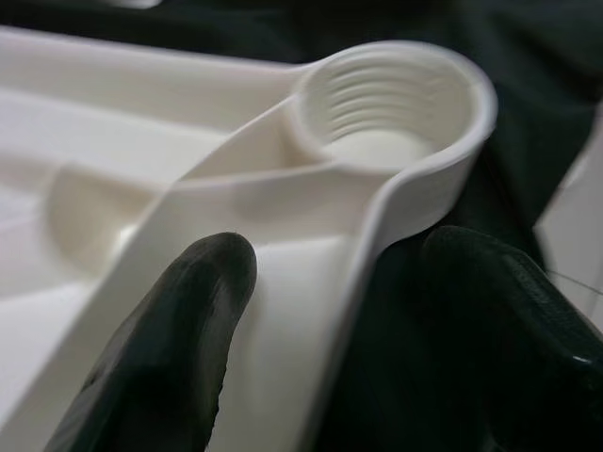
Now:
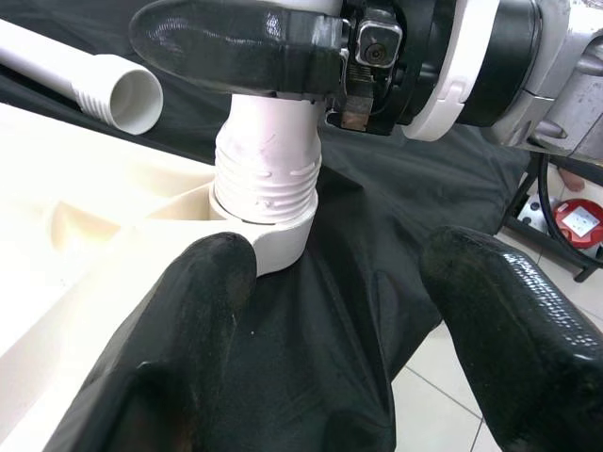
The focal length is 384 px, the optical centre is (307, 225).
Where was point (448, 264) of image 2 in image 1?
on the gripper
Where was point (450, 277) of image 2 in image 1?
on the gripper
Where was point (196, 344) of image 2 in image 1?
on the gripper
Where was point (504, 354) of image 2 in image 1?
on the gripper
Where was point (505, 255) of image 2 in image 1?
on the gripper
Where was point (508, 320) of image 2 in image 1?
on the gripper
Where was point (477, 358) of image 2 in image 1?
on the gripper
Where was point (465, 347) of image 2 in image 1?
on the gripper
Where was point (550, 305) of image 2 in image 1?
on the gripper
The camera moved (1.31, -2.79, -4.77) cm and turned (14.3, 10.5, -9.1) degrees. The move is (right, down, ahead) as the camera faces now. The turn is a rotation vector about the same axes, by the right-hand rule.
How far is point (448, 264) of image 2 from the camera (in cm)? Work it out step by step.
In image 1: it moves with the camera, so can't triangulate
Depth by eye ~ 8.8 cm
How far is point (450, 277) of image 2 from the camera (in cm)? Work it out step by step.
In image 1: it moves with the camera, so can't triangulate
Depth by eye ~ 8.6 cm
